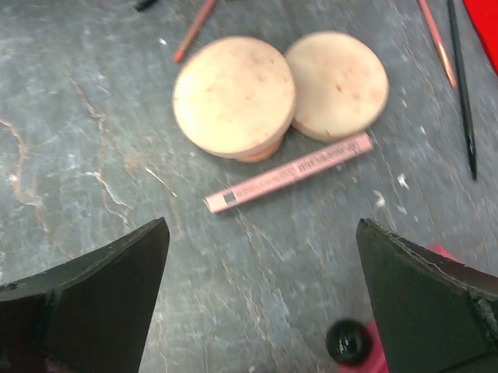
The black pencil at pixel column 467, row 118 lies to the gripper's right.
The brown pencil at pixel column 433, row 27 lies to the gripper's right.
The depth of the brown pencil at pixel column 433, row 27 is 28.3 cm.
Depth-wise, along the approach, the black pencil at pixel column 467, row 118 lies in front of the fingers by 13.4 cm.
